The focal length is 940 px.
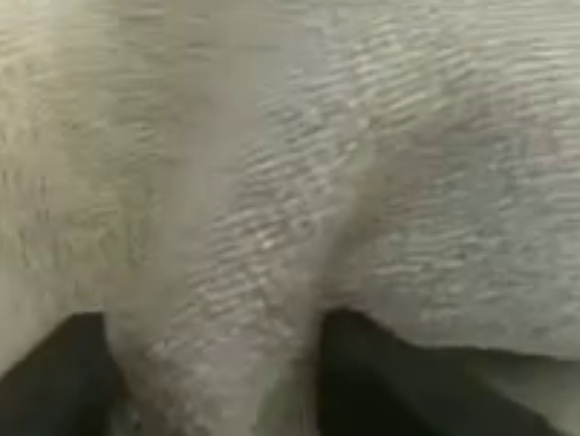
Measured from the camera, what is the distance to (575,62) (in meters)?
0.111

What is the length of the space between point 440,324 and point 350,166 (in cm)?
2.0

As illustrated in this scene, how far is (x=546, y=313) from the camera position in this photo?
107 millimetres

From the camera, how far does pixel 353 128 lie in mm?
106

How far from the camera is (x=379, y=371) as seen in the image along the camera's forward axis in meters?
0.091

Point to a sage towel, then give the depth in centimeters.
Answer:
[350,163], 10.6 centimeters

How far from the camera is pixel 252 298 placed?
10.3cm

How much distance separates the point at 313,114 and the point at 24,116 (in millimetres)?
34

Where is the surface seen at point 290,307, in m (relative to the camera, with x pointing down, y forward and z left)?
(0.010, 0.105, 0.000)

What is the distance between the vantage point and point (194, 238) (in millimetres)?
105

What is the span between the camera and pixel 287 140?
10.5 centimetres

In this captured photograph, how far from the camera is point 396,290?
109 mm

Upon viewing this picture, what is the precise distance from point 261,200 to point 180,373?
2.1 cm

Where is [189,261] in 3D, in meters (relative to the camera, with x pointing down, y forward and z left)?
(0.005, 0.105, 0.012)
